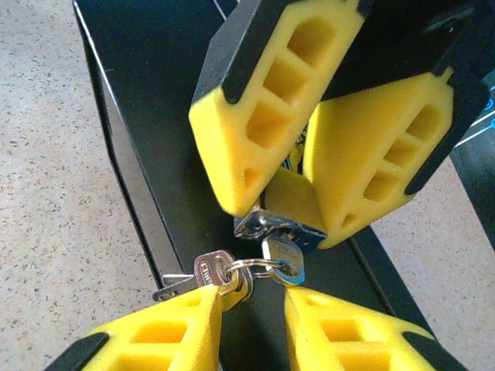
For the key @ (281, 253) to get to the black box @ (147, 93), it must be dragged across the image to the left.
In image terms, the vertical direction the key @ (281, 253) must move to reach the black box @ (147, 93) is up.
In this picture, the black box @ (147, 93) is positioned, with respect to the padlock @ (278, 226), to the left.
Relative to the black box @ (147, 93), the key @ (281, 253) in camera depth is closer.
Relative to the padlock @ (278, 226), the black box @ (147, 93) in camera depth is farther.
